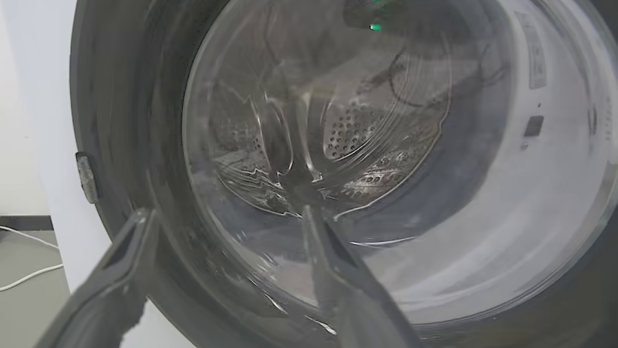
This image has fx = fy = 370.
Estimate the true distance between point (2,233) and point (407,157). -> About 1.119 m
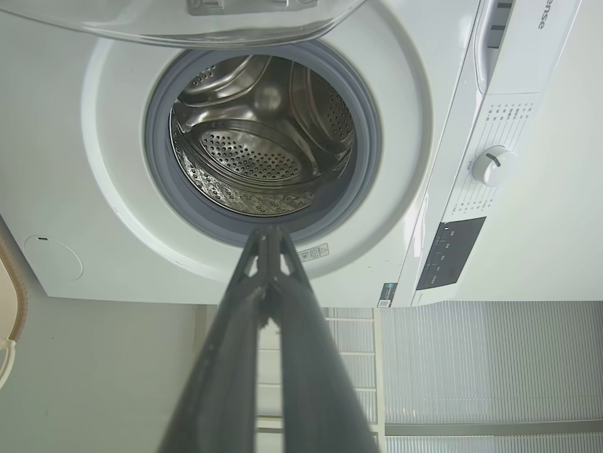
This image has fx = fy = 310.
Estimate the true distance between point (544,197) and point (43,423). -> About 1.076 m
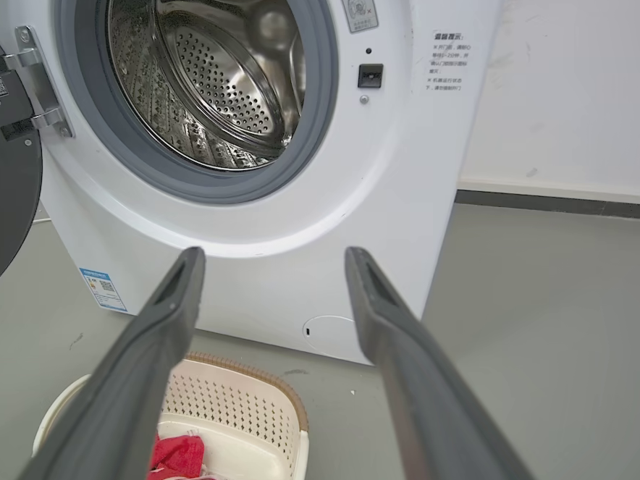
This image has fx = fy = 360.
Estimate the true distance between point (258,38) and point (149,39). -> About 0.215 m
